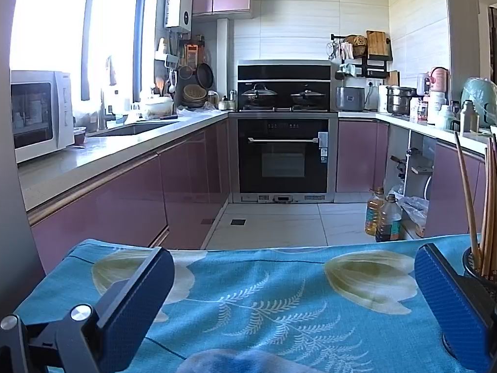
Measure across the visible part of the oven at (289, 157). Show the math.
Physical size ≈ 85.6 cm
Endpoints: (231, 157), (335, 157)
Size in pixels = 335 - 231 = 104 px
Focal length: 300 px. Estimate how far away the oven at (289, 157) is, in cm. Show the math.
Depth = focal length × physical size / size in pixels = 300 × 85.6 / 104 = 246.9 cm
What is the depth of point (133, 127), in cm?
150.4
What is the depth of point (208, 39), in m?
2.684
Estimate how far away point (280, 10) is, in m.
2.687
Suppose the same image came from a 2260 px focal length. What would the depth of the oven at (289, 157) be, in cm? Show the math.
Depth = focal length × physical size / size in pixels = 2260 × 85.6 / 104 = 1860.2 cm
